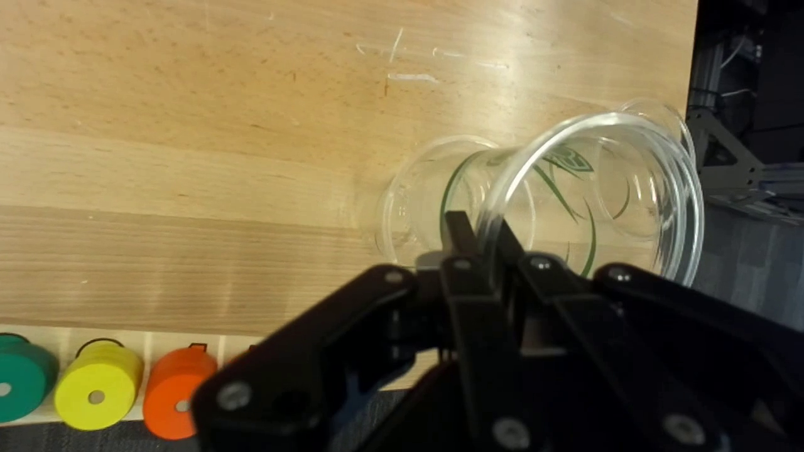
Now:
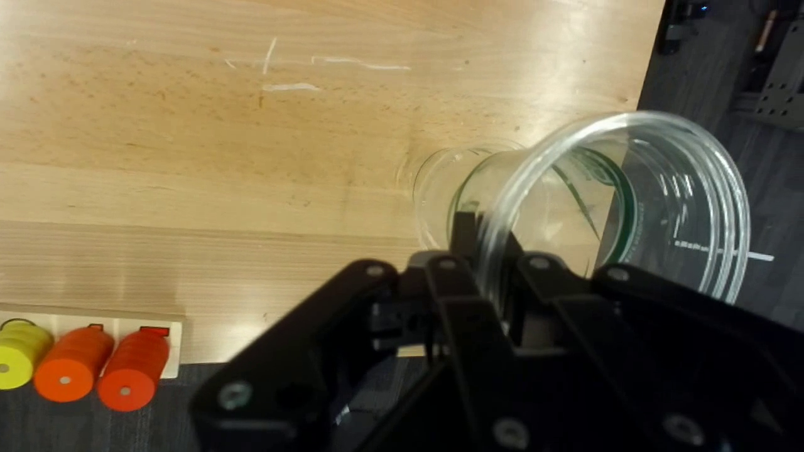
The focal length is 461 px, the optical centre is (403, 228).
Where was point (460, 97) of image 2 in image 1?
[554, 98]
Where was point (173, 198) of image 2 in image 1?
[294, 188]
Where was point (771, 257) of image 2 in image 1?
hidden
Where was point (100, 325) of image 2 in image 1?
[204, 345]
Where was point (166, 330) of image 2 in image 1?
hidden
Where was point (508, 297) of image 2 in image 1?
on the gripper
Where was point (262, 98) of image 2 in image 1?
[388, 86]
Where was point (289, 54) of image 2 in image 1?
[413, 45]
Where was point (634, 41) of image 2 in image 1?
[676, 60]
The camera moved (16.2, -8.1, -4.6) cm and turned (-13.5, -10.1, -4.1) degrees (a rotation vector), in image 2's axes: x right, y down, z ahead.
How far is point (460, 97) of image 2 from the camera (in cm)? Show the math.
Same point in image 1: (554, 98)
Lens distortion: small
Corrected for the turn = (554, 98) rotated by (13.5, 10.1, 4.1) degrees = (689, -31)
Shift in x = 689 - 460 = 229 px
Pixels from centre = 689 - 403 = 286 px
Depth = (focal length · move right - pixels from centre · move ahead) / shift = (461 · 16.2 - 286 · (-4.6)) / 229 = (7468.2 - (-1315.6)) / 229 = 8783.8 / 229 = 38.4 cm
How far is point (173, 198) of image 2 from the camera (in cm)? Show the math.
Same point in image 1: (294, 188)
Lens distortion: small
Corrected for the turn = (294, 188) rotated by (13.5, 10.1, 4.1) degrees = (381, 71)
Shift in x = 381 - 173 = 208 px
Pixels from centre = 381 - 403 = -22 px
Depth = (focal length · move right - pixels from centre · move ahead) / shift = (461 · 16.2 - (-22) · (-4.6)) / 208 = (7468.2 - 101.2) / 208 = 7367 / 208 = 35.4 cm
